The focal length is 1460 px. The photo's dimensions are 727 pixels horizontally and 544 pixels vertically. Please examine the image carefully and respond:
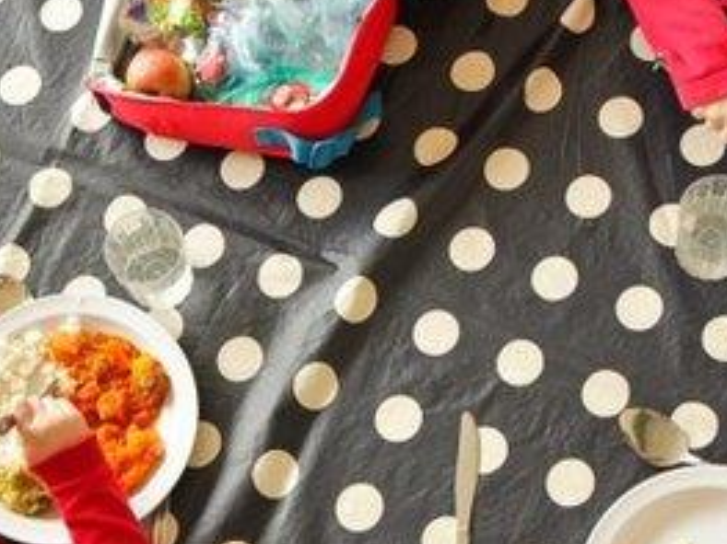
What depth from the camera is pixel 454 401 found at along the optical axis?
5.05 feet

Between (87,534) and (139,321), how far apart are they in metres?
0.25

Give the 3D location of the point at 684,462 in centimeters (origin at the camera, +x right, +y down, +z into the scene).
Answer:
(32, 19, 149)

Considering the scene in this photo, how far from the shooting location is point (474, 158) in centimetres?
164

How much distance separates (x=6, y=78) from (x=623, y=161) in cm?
74

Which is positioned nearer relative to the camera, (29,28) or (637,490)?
(637,490)

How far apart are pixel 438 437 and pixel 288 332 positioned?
20 centimetres

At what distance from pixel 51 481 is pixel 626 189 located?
69 cm

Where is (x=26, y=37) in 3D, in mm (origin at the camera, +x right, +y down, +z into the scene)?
(-410, -286, 1759)

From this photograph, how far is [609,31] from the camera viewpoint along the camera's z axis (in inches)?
65.9

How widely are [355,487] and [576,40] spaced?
57 centimetres

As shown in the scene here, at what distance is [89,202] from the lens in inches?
66.4

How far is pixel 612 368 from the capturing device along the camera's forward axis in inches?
60.3

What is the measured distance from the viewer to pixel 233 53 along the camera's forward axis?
5.44ft

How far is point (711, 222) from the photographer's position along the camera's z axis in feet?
5.16

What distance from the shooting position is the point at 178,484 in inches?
61.0

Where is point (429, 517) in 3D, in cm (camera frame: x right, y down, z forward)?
(7, 25, 150)

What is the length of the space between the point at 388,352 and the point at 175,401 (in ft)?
0.77

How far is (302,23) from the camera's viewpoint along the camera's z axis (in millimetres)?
1645
